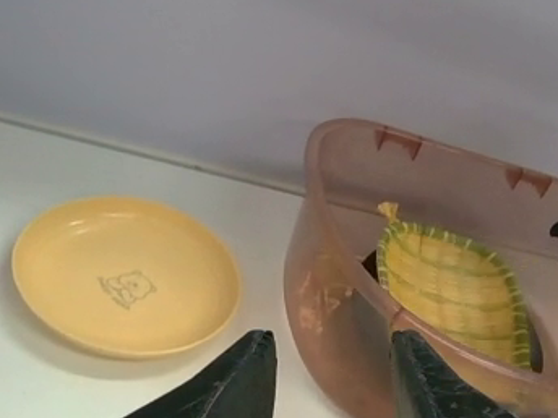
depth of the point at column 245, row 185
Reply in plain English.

From where the picture was taken, the point at column 245, row 185 is about 79.0 centimetres away.

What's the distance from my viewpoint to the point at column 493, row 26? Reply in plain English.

Measured from the camera, the point at column 493, row 26 is 71.1 centimetres away.

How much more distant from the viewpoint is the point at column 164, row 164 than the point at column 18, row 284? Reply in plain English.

How much farther the point at column 164, row 164 is than the point at column 18, row 284 from the camera: 23.4 centimetres.

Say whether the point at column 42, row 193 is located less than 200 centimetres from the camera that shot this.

Yes.

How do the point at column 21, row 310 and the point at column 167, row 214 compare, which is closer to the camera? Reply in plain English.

Of the two, the point at column 21, row 310 and the point at column 167, row 214, the one nearest the camera is the point at column 21, row 310.

